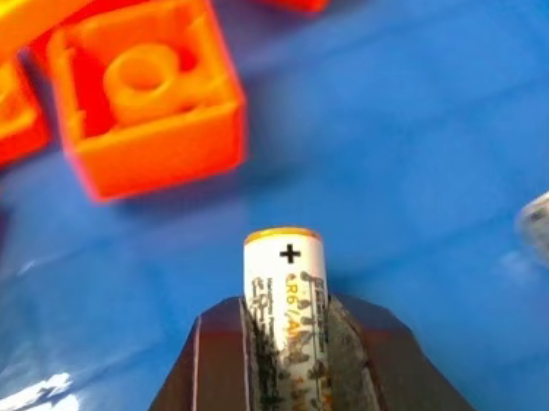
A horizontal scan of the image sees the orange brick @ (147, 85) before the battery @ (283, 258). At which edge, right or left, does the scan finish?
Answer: right
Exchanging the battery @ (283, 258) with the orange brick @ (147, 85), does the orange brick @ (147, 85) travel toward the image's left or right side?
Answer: right
